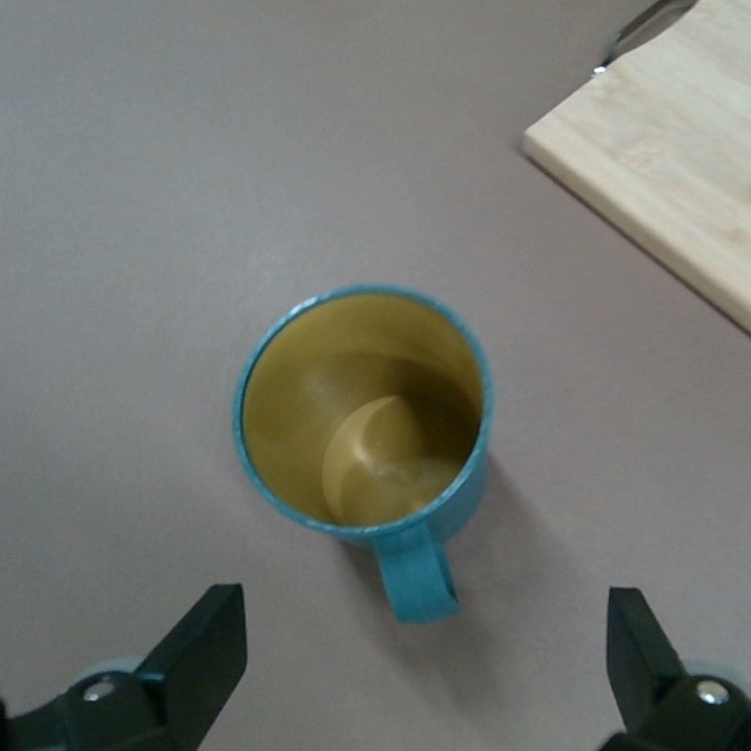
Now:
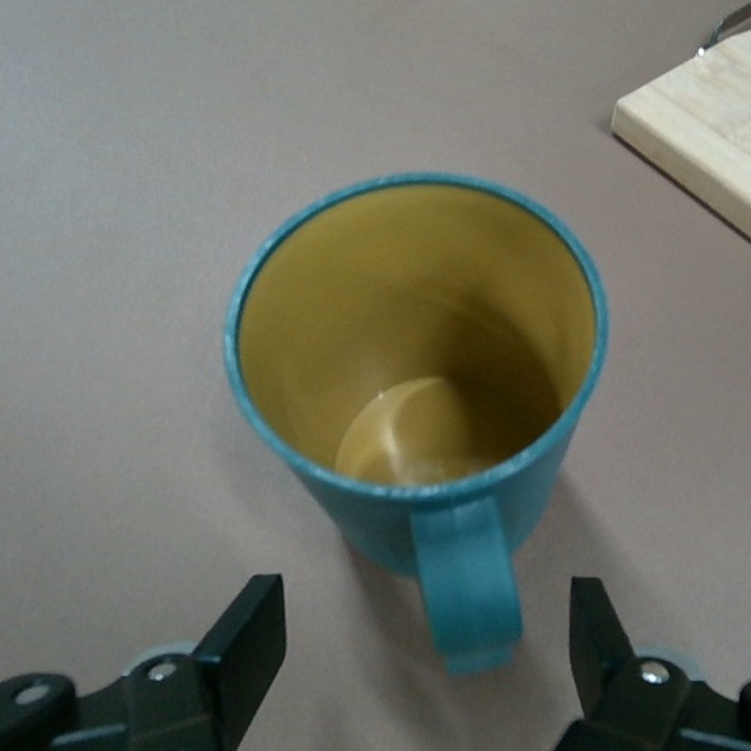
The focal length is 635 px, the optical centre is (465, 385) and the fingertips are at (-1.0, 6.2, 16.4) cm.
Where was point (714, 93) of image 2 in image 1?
[608, 116]
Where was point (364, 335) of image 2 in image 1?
[329, 383]
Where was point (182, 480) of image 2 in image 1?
[204, 496]
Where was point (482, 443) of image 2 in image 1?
[432, 445]
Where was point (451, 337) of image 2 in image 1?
[396, 370]
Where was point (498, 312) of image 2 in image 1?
[428, 356]
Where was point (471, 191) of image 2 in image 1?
[391, 295]
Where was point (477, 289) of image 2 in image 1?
[409, 344]
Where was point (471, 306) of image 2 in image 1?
[406, 353]
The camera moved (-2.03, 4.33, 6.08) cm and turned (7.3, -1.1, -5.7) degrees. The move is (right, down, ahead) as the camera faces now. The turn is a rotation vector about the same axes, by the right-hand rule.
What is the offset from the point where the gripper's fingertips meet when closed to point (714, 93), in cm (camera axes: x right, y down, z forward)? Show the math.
In image 1: (608, 116)
Lens distortion: small
Corrected for the turn = (608, 116) rotated by (-7.3, 1.1, 5.7) degrees = (636, 221)
Shift in y = 221 - 93 = 128 px
Pixels from centre = 221 - 385 = -164 px
Depth = (focal length * move down - pixels from centre * move ahead) / shift = (635 * 4.33 - (-164) * 6.08) / 128 = (2749.55 - (-997.12)) / 128 = 3746.67 / 128 = 29.3 cm
Right of the camera ~ 11.6 cm
Down from the camera ~ -13.6 cm
From the fingertips = (right, down, depth) - fingertips = (11.6, -13.6, 29.3) - (-1.0, 6.2, 16.4) = (12.6, -19.8, 12.9) cm
Between the fingers? no
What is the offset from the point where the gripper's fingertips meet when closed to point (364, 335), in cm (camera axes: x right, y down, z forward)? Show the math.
In image 1: (329, 383)
Lens distortion: small
Corrected for the turn = (329, 383) rotated by (-7.3, 1.1, 5.7) degrees = (338, 451)
Shift in y = 451 - 335 = 116 px
Pixels from centre = 451 - 385 = 66 px
Depth = (focal length * move down - pixels from centre * move ahead) / shift = (635 * 4.33 - 66 * 6.08) / 116 = (2749.55 - 401.28) / 116 = 2348.27 / 116 = 20.2 cm
Right of the camera = (x - centre x) * depth / focal length = (364 - 465) * 20.2 / 635 = -3.2 cm
Down from the camera = (y - centre y) * depth / focal length = (335 - 385) * 20.2 / 635 = -1.6 cm
From the fingertips = (right, down, depth) - fingertips = (-3.2, -1.6, 20.2) - (-1.0, 6.2, 16.4) = (-2.2, -7.8, 3.8) cm
Between the fingers? no
